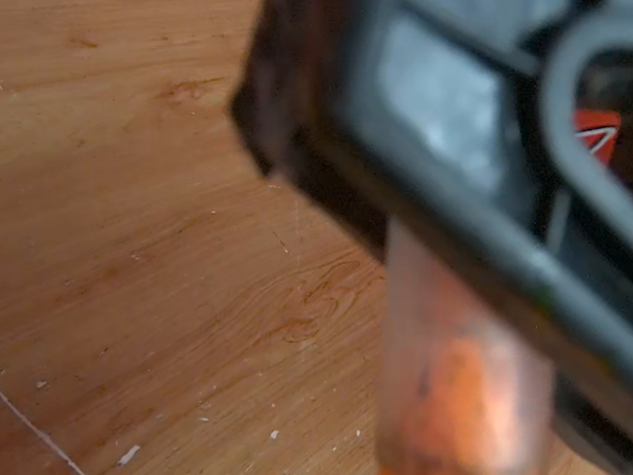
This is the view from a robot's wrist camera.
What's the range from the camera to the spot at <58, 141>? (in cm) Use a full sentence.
Looking through the camera, the spot at <58, 141> is about 39.1 cm away.
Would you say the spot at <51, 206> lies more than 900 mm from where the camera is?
no
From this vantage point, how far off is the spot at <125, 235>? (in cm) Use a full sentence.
The spot at <125, 235> sits 35.9 cm from the camera.
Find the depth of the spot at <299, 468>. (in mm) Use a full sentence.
From the viewpoint of this photo, the spot at <299, 468> is 294 mm away.
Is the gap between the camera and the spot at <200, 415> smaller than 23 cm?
no
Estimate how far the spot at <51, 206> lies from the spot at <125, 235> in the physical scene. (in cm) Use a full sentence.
The real-world distance between the spot at <125, 235> and the spot at <51, 206> is approximately 4.1 cm.
